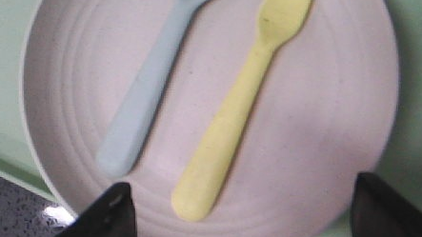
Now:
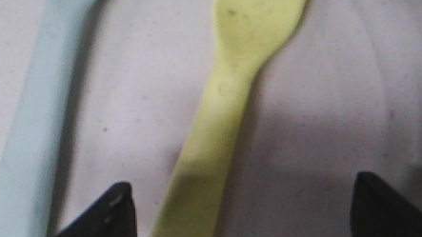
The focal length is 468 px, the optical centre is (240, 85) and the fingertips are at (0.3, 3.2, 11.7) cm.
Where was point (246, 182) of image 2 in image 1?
[261, 107]
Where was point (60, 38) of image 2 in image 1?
[179, 20]
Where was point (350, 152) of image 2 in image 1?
[318, 99]
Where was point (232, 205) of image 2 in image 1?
[252, 119]
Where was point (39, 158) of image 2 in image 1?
[157, 79]
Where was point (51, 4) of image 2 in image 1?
[177, 4]
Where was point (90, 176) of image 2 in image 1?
[178, 96]
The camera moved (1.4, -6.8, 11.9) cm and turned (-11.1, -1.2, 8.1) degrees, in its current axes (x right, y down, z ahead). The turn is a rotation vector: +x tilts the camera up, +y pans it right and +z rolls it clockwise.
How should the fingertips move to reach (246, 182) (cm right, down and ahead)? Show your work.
Match in image 1: (261, 107)
Lens distortion: small
Corrected for the turn = (261, 107) rotated by (11.1, 1.2, -8.1) degrees = (268, 12)
Shift in y = 12 − 182 = -170 px
Pixels from centre = 12 − 85 = -73 px
Depth = (focal length × move down − pixels from centre × move ahead) ÷ shift = (468 × (-6.8) − (-73) × 11.9) ÷ (-170) = (-3182.4 − (-868.7)) ÷ (-170) = -2313.7 ÷ (-170) = 13.6 cm
Right of the camera = (x − centre x) × depth ÷ focal length = (246 − 240) × 13.6 ÷ 468 = 0.2 cm
Down from the camera = (y − centre y) × depth ÷ focal length = (182 − 85) × 13.6 ÷ 468 = 2.8 cm
Offset = (right, down, depth) − fingertips = (0.2, 2.8, 13.6) − (0.3, 3.2, 11.7) = (-0.1, -0.4, 1.9) cm
Between the fingers? no
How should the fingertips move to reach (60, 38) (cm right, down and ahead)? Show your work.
Match in image 1: (179, 20)
Lens distortion: small
Corrected for the turn = (179, 20) rotated by (11.1, 1.2, -8.1) degrees = (171, -66)
Shift in x = 171 − 60 = 111 px
Pixels from centre = 171 − 240 = -69 px
Depth = (focal length × move right − pixels from centre × move ahead) ÷ shift = (468 × 1.4 − (-69) × 11.9) ÷ 111 = (655.2 − (-821.1)) ÷ 111 = 1476.3 ÷ 111 = 13.3 cm
Right of the camera = (x − centre x) × depth ÷ focal length = (60 − 240) × 13.3 ÷ 468 = -5.1 cm
Down from the camera = (y − centre y) × depth ÷ focal length = (38 − 85) × 13.3 ÷ 468 = -1.3 cm
Offset = (right, down, depth) − fingertips = (-5.1, -1.3, 13.3) − (0.3, 3.2, 11.7) = (-5.4, -4.5, 1.6) cm
Between the fingers? no
